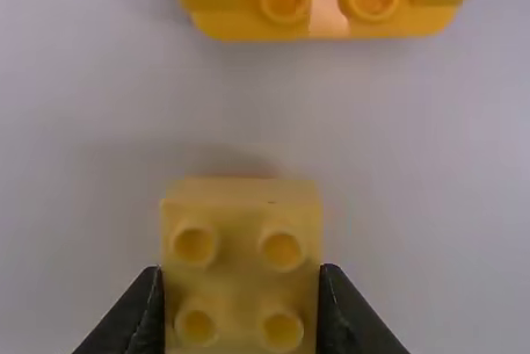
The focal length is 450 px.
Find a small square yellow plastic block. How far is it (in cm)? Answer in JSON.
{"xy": [240, 237], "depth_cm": 9.0}
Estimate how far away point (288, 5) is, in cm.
8.4
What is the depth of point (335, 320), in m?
0.072
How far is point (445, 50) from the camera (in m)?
0.108
